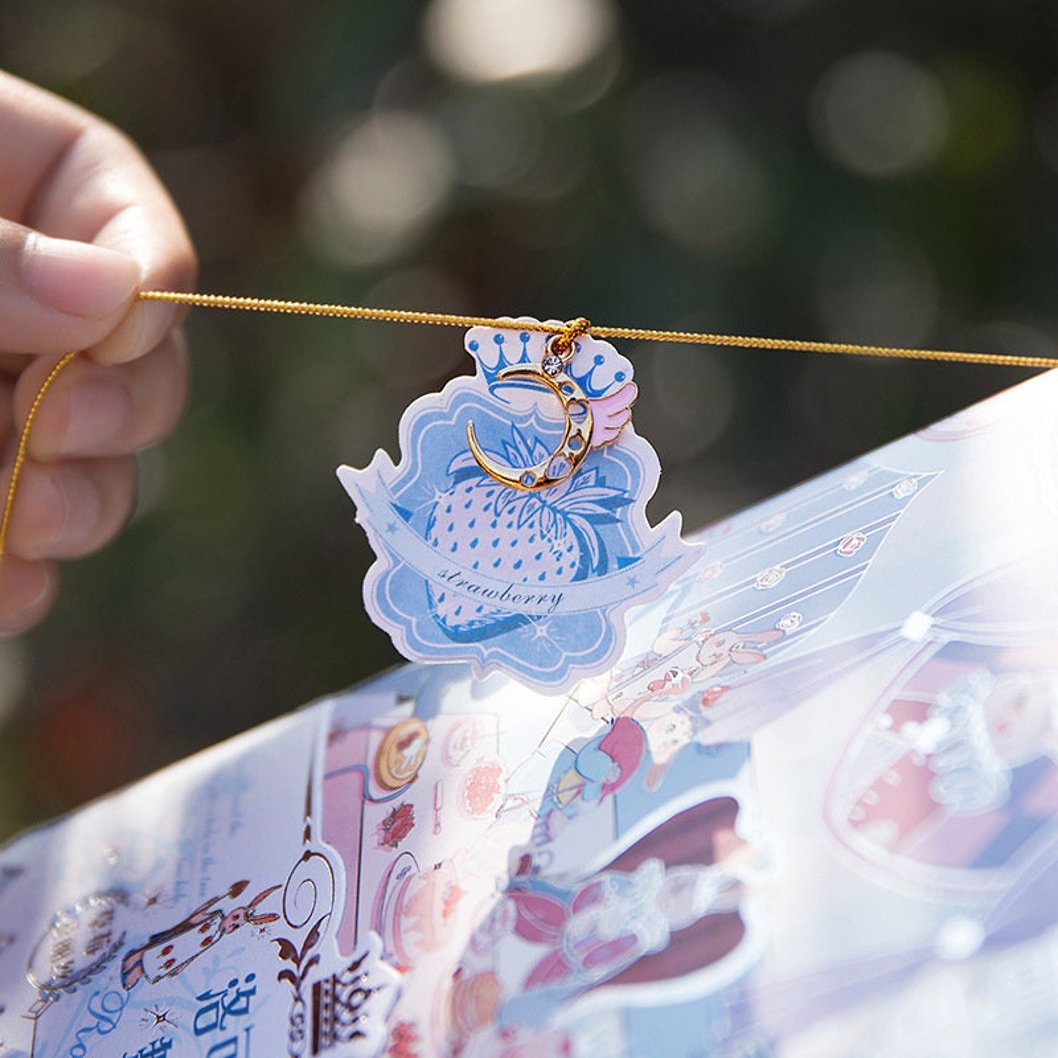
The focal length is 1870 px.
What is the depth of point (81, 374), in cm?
32.0
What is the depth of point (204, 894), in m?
0.253
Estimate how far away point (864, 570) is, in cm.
24.1
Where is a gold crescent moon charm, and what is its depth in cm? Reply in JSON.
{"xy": [569, 435], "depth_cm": 24.5}
